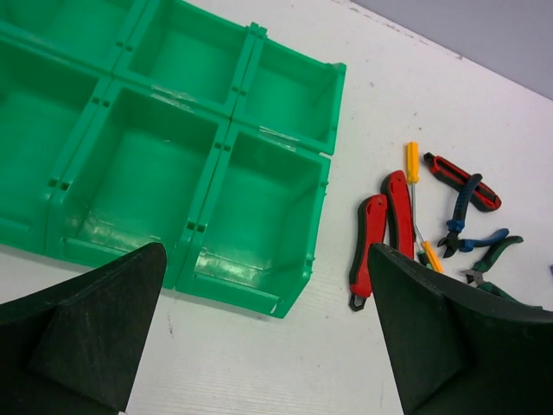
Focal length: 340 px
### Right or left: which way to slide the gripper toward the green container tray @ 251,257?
The answer is left.

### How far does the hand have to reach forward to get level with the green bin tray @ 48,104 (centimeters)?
It's 23.8 centimeters.

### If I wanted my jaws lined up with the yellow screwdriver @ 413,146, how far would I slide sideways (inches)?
8.4 inches to the right, approximately.

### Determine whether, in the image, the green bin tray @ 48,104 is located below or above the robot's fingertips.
The green bin tray @ 48,104 appears above the robot's fingertips in the image.

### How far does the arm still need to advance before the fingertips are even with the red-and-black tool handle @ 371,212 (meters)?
Something like 0.202 meters.

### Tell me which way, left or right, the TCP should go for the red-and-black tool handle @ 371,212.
Right.

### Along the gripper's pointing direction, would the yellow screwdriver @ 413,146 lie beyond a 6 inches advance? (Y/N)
Y

